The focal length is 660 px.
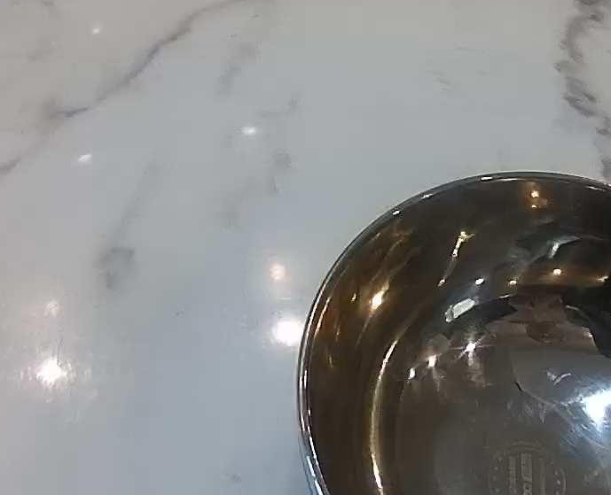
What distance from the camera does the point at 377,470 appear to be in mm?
136

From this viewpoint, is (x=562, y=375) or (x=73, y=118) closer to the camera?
(x=562, y=375)

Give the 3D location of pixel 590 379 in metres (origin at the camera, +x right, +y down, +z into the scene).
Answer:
(0.072, 0.032, 0.155)

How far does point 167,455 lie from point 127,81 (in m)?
0.199

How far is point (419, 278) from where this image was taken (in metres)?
0.154

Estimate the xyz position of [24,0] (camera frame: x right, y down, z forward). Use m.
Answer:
(-0.189, -0.169, 0.391)

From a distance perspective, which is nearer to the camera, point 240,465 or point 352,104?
point 240,465

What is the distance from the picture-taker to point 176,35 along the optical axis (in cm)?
34.4

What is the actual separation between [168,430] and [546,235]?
0.407 feet

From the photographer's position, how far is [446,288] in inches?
6.19

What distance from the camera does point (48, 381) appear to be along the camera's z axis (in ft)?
0.678

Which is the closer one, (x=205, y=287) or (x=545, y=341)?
(x=545, y=341)

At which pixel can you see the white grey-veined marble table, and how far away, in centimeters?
(68, 205), 26.0 centimeters

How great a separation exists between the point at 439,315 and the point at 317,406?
45mm

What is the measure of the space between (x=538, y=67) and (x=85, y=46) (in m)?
0.243

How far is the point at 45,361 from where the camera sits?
0.212 metres

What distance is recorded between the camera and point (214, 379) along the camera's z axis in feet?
0.677

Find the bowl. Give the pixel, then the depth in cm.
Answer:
(569,427), 14.9 cm

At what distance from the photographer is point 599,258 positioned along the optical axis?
15.9 centimetres
